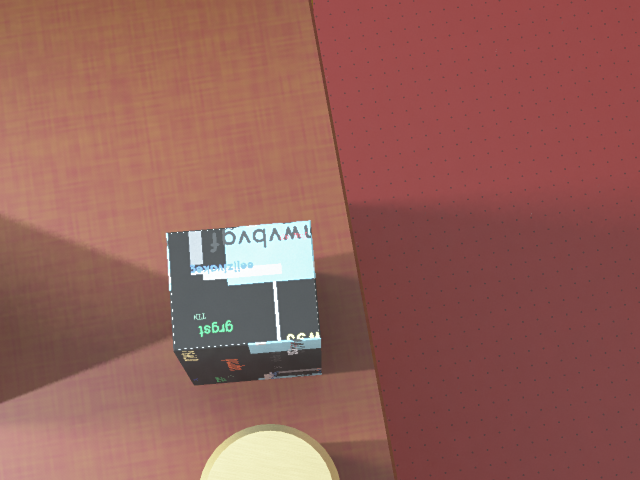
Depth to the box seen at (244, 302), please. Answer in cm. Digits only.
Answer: 75.7
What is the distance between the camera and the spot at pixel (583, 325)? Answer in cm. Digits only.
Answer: 167.0
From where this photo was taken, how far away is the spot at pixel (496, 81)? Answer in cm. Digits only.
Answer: 174.2
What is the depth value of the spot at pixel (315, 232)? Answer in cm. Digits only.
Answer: 89.1
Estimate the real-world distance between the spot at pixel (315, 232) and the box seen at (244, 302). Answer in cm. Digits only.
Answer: 14.4
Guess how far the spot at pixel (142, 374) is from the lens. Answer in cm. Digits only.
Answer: 87.1
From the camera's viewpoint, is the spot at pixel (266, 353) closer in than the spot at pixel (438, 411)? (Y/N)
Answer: Y
